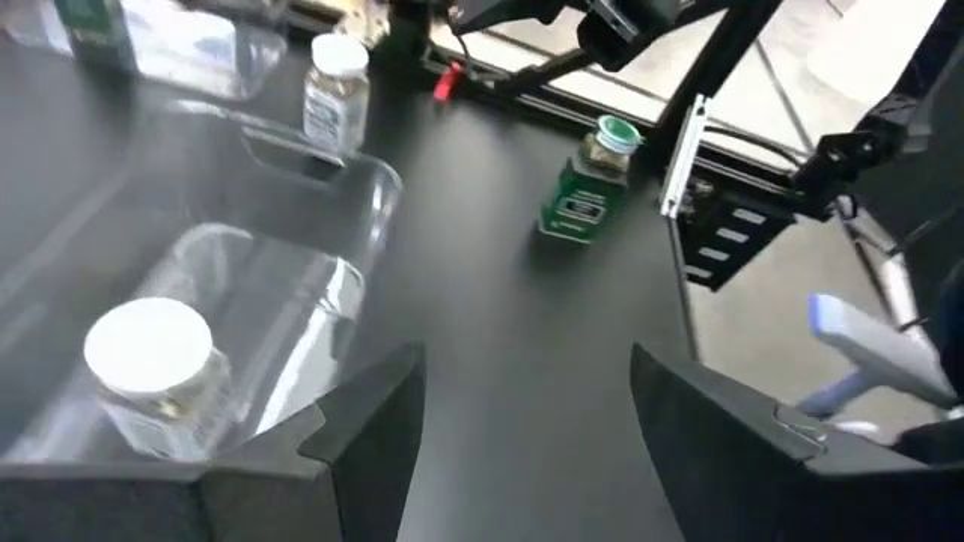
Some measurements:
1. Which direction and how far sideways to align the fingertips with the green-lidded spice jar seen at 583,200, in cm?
I'd say 8.2cm right.
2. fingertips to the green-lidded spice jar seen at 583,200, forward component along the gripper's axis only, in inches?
14.5in forward.
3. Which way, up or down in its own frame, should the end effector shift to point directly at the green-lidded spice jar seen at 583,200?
It's down.
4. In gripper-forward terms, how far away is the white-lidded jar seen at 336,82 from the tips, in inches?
Approx. 13.7in.
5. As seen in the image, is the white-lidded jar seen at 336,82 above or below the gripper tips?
The white-lidded jar seen at 336,82 appears above the gripper tips in the image.
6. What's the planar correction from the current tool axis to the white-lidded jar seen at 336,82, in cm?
Shift 13.9cm left and 6.9cm up.
